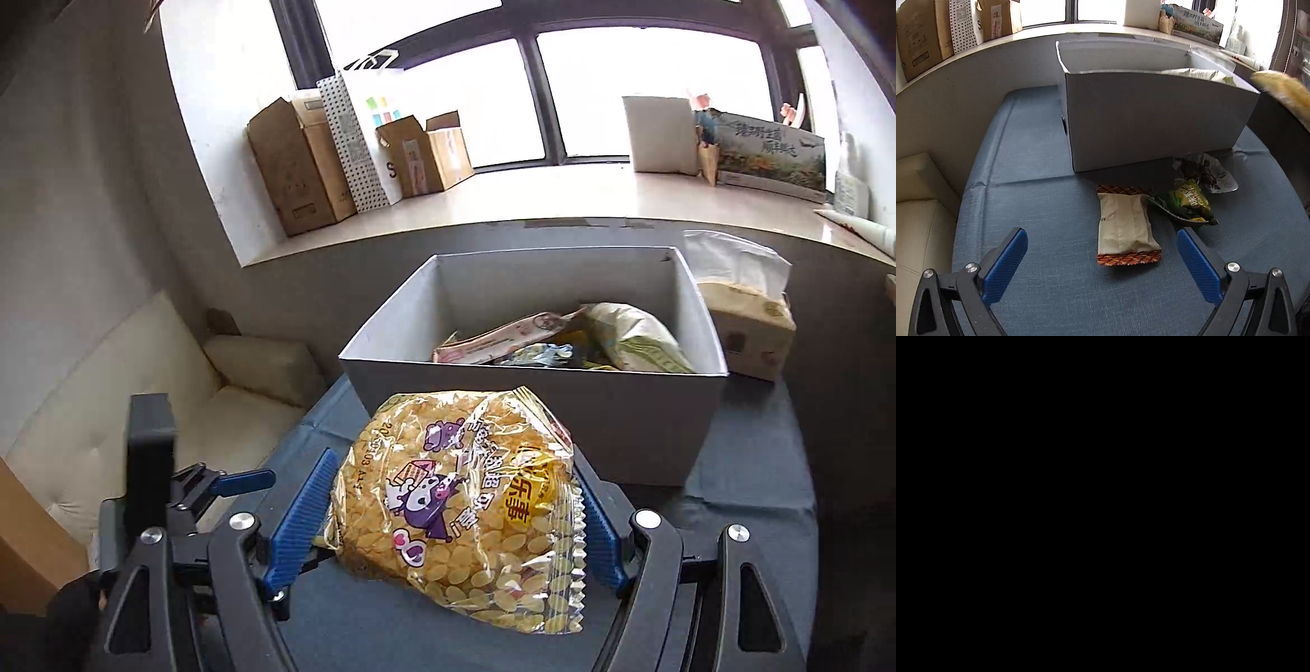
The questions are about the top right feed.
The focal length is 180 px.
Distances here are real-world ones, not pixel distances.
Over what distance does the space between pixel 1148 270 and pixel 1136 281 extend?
14 mm

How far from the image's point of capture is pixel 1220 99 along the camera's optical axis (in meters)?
0.180

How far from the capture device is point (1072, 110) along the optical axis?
15.3cm

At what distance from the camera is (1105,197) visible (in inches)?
6.92

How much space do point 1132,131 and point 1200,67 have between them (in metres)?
0.274

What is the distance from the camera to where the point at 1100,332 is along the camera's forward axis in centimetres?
10.3

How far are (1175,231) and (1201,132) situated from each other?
13.8cm

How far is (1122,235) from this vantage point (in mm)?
148

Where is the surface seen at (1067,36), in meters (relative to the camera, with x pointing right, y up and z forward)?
(-0.079, 0.299, 0.325)

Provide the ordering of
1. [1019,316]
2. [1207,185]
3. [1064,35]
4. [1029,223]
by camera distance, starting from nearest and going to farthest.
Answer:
[1019,316] → [1029,223] → [1207,185] → [1064,35]

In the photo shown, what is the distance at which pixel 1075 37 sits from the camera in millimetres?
331

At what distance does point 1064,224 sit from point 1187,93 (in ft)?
0.614

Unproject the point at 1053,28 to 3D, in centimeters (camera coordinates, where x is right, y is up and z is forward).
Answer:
(-17.0, 48.9, 47.4)

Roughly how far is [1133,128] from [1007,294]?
206 millimetres

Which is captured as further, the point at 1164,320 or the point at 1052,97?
the point at 1052,97

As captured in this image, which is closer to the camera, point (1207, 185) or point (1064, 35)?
point (1207, 185)

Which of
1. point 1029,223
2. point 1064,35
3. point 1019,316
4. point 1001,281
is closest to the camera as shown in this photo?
point 1001,281

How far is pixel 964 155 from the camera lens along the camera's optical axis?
0.481 meters

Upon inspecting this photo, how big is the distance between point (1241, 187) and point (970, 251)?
0.360 metres

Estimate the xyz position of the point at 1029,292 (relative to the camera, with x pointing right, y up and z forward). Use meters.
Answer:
(-0.065, -0.109, 0.123)

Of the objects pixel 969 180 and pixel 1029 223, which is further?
pixel 969 180

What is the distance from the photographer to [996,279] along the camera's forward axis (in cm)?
6.2

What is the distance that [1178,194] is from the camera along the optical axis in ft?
0.539
